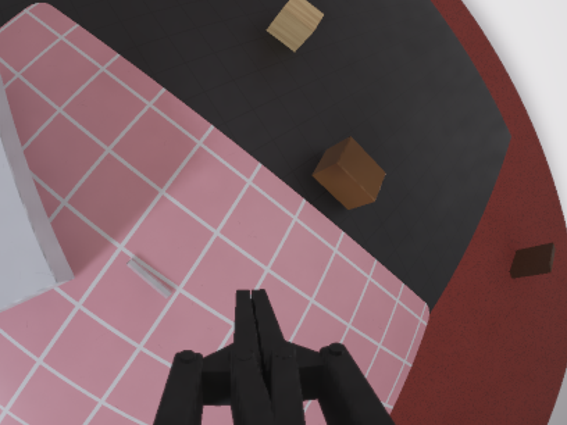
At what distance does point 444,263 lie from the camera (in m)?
0.395

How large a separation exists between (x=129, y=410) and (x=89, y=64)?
0.886ft

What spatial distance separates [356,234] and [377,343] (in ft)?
0.376

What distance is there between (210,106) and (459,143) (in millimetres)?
411

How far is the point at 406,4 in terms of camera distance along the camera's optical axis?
1.705 ft

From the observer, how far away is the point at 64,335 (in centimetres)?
17.6

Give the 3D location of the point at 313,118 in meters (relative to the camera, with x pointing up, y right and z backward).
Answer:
(0.092, 0.032, -0.320)

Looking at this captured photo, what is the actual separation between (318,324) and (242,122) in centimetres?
18.8

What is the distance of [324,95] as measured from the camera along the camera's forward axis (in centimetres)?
33.6

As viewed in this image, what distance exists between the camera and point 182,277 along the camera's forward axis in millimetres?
227

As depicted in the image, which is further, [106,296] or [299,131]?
[299,131]

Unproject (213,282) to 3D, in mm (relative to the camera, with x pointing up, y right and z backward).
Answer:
(-53, -51, -238)

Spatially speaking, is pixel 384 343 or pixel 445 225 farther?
pixel 445 225

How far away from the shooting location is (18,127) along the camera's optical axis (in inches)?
6.97

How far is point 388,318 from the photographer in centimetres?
32.5

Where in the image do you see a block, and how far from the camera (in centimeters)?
(349, 174), 27.7 centimeters

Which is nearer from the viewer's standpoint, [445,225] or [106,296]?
[106,296]

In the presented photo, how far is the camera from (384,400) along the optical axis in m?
0.308
